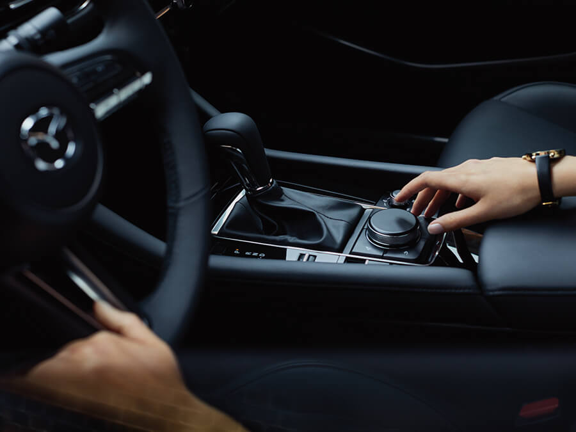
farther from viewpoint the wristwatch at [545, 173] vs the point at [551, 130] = point at [551, 130]
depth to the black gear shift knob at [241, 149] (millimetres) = 933
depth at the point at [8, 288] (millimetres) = 614
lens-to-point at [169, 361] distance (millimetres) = 652
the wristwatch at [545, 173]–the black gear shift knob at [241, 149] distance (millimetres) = 303
